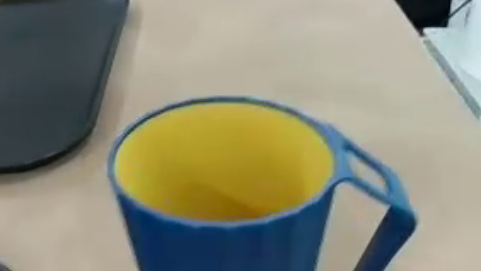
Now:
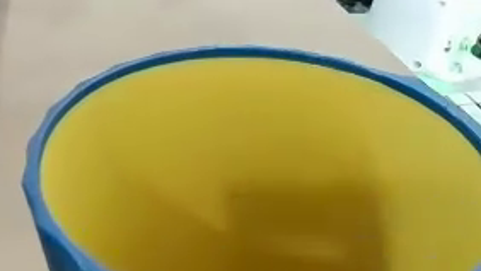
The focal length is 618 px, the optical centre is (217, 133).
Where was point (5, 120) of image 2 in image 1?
[129, 115]
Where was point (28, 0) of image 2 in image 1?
[156, 18]
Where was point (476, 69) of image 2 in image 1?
out of view
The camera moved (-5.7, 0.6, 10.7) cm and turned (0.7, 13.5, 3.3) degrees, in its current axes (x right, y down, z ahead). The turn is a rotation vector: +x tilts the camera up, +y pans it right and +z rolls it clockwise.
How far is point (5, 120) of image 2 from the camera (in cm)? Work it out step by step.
In image 1: (129, 115)
Lens distortion: too large to triangulate
Depth by eye ≈ 32.4 cm
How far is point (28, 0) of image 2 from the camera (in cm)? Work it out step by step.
In image 1: (156, 18)
Lens distortion: too large to triangulate
Depth by eye ≈ 48.3 cm
